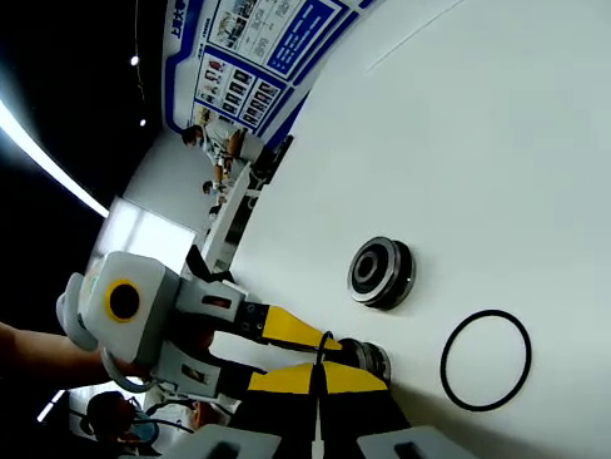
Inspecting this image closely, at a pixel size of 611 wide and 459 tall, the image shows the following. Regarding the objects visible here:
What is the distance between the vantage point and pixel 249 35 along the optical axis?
2049 mm

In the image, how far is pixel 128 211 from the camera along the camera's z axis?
380.1 centimetres

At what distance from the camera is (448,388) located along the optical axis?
0.087m

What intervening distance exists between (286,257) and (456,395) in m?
0.271

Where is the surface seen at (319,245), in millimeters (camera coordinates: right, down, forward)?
(14, 16, 265)

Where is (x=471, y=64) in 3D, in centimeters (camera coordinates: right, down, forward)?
(13.7, -14.1, 15.9)

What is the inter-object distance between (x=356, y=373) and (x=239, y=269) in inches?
19.73

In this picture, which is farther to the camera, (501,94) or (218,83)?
(218,83)

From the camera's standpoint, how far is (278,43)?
2.089 meters

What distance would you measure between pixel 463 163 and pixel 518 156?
0.039m

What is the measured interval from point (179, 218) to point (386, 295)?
4.478 metres

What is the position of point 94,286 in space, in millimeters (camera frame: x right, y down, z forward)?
(-130, 33, 123)

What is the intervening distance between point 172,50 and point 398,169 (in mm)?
3479

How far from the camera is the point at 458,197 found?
13.2cm

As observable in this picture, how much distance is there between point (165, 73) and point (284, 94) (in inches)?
68.71

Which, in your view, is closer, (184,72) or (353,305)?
(353,305)

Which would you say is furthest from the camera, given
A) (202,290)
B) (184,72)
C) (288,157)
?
(184,72)

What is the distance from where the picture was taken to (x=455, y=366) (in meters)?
0.091

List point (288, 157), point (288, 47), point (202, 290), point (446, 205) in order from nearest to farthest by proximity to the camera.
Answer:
point (446, 205)
point (202, 290)
point (288, 157)
point (288, 47)

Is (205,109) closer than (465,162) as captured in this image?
No

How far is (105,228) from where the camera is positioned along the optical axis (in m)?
3.595

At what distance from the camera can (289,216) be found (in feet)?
1.322

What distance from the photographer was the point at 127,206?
3.805 metres
